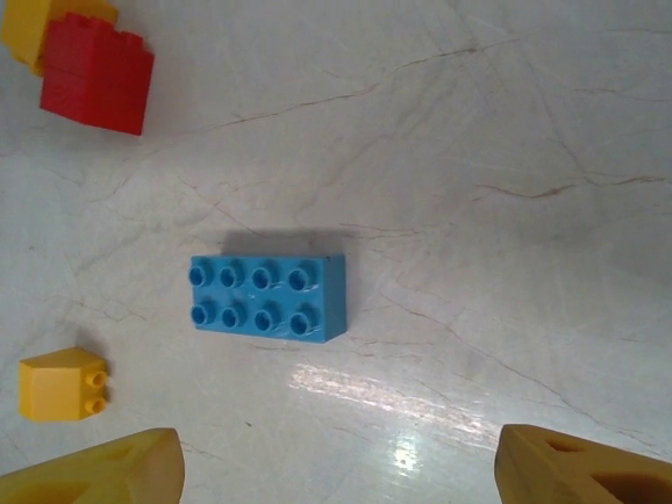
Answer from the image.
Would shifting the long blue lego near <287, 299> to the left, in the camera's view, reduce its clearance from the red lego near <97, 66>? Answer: yes
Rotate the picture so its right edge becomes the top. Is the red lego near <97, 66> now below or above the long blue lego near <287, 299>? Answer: below
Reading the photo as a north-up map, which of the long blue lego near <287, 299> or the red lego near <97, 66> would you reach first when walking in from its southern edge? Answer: the long blue lego
